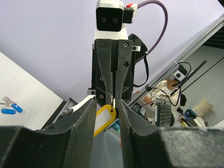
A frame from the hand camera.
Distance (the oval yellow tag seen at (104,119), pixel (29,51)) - 82 cm
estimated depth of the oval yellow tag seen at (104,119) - 15 cm
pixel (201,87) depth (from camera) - 314 cm
